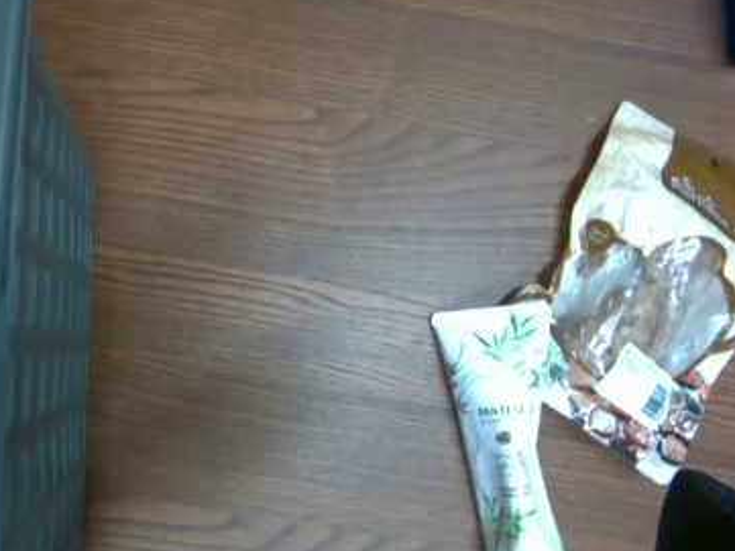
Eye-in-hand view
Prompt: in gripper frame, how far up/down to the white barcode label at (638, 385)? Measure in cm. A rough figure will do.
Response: Go 19 cm down.

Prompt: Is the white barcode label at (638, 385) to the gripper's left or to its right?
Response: It's right for the white barcode label at (638, 385).

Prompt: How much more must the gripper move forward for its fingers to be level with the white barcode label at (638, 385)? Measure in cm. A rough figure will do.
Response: 29 cm in the pointing direction.

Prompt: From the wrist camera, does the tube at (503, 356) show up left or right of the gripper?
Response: The answer is right.

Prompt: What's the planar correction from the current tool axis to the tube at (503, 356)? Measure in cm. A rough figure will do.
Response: Move 13 cm right and 17 cm down.

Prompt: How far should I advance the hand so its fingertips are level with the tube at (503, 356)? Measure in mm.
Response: 292 mm.

